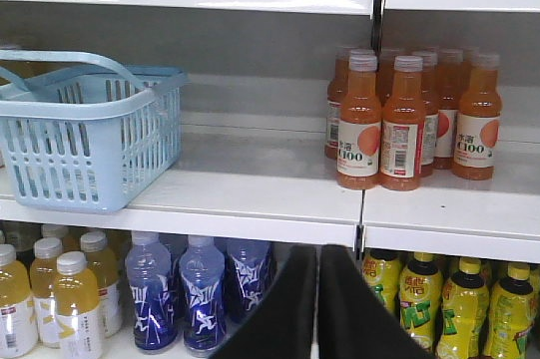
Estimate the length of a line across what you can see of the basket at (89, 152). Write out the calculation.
Physical span ≈ 20.1 cm
Endpoints: (88, 210), (93, 54)
Apparent span = √((93 - 88)² + (210 - 54)²) = 156 px
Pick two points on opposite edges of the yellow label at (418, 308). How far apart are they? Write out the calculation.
Physical span ≈ 5.6 cm
Endpoints: (400, 306), (437, 311)
Apparent span = √((437 - 400)² + (311 - 306)²) = 37 px
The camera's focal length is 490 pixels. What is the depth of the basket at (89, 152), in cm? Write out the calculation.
Depth = focal length · physical span / apparent span = 490 · 20.1 / 156 = 63.1 cm
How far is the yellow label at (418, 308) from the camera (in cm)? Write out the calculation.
Depth = focal length · physical span / apparent span = 490 · 5.6 / 37 = 74.2 cm
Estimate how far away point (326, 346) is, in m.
0.09
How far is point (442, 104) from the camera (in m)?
0.79
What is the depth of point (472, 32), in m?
0.88
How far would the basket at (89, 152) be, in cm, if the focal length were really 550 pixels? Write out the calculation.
Depth = focal length · physical span / apparent span = 550 · 20.1 / 156 = 70.9 cm
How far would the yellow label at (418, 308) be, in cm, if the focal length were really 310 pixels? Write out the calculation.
Depth = focal length · physical span / apparent span = 310 · 5.6 / 37 = 46.9 cm
